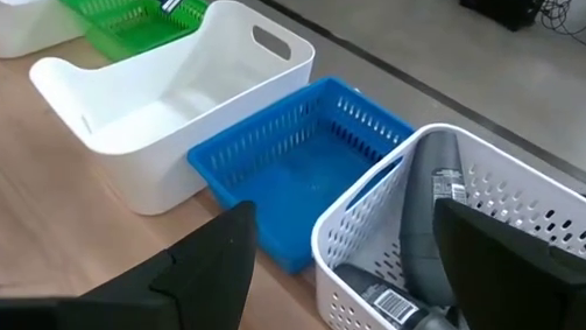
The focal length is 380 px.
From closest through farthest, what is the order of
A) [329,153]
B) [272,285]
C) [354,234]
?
1. [354,234]
2. [272,285]
3. [329,153]

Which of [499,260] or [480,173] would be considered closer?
[499,260]

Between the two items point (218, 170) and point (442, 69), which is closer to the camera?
point (218, 170)

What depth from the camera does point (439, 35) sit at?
2.228 meters

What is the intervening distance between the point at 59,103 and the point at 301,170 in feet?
0.639

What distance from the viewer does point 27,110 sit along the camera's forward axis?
0.378 metres

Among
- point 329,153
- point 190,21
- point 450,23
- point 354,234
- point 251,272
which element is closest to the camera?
point 251,272

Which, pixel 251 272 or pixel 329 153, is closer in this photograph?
pixel 251 272

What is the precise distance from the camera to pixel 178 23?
472 mm

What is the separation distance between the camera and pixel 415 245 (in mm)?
238

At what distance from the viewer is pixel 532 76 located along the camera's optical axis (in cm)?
199.6

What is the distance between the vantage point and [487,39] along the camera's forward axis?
7.327 feet

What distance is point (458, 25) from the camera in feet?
7.629

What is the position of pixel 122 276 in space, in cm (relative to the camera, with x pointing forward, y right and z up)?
(6.6, -2.8, -1.9)

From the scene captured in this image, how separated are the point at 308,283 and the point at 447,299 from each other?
94 millimetres

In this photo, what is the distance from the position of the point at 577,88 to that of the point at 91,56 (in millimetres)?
2355

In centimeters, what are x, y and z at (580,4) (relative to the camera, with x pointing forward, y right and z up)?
(237.8, 196.0, 109.4)

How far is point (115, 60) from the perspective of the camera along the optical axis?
42.0cm

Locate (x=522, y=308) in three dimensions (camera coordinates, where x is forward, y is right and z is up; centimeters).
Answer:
(6.7, 4.2, -2.6)

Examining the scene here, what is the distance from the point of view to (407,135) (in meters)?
0.301

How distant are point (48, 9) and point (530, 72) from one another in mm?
2289

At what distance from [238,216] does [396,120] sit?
238 millimetres

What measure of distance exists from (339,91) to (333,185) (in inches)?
3.32
